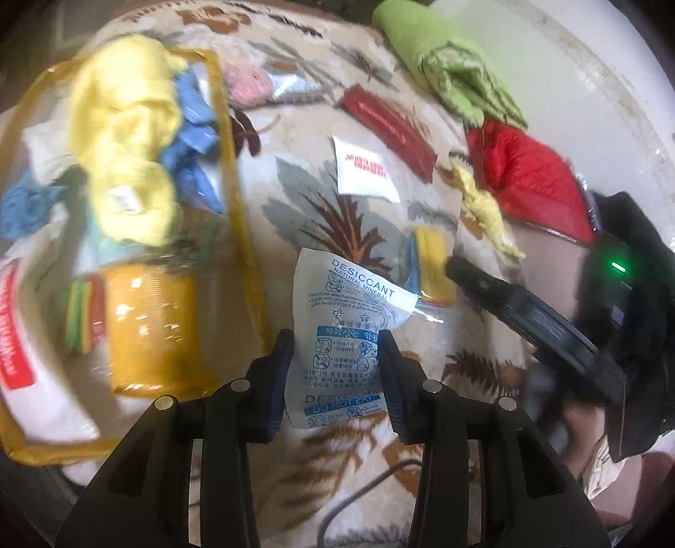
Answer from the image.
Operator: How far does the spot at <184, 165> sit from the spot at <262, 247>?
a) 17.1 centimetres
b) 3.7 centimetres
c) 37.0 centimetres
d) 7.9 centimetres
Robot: d)
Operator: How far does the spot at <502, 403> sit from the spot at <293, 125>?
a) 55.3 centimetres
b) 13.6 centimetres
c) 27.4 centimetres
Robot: c)
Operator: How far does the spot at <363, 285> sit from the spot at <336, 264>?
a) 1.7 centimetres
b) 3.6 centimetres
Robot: a)
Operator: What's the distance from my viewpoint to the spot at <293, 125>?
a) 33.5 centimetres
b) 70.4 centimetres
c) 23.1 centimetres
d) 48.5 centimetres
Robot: c)
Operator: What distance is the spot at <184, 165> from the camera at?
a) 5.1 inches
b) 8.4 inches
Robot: a)
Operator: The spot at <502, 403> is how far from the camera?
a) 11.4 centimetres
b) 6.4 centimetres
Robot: b)
